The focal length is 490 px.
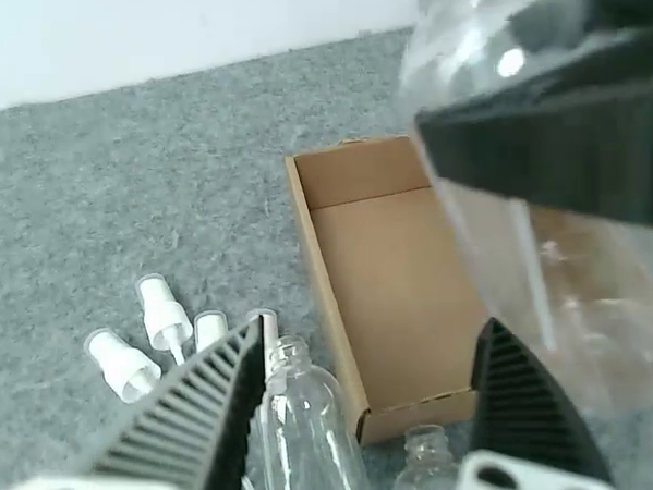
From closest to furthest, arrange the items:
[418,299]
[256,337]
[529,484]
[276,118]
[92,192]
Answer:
[529,484]
[256,337]
[418,299]
[92,192]
[276,118]

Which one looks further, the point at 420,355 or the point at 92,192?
the point at 92,192

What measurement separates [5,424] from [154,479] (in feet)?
0.802

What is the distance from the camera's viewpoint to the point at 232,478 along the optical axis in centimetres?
9.0

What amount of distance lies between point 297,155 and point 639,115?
0.245 metres

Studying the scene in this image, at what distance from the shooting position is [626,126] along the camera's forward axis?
0.214 feet

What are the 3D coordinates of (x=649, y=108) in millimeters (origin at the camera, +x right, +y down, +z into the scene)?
(41, -17, 63)

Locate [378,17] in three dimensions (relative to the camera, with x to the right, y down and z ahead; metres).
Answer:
(0.051, -0.224, 0.489)

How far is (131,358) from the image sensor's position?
0.860 ft

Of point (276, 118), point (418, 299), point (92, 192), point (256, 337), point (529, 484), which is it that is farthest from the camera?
point (276, 118)

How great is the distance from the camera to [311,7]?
1.508 ft

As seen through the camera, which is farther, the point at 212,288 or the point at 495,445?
the point at 212,288

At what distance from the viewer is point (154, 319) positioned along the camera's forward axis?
10.89 inches

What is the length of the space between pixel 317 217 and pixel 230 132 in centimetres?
12.5

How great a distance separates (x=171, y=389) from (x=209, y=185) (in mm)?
288

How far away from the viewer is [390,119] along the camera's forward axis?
16.21 inches

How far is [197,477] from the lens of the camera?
2.98 inches

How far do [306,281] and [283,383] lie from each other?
0.235 feet

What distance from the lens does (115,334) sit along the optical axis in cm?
28.2

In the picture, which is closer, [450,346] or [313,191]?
[450,346]

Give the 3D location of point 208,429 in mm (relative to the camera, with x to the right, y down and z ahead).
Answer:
(-21, 32, 86)

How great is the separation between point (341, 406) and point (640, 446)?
14.8cm

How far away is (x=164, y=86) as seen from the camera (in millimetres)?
451
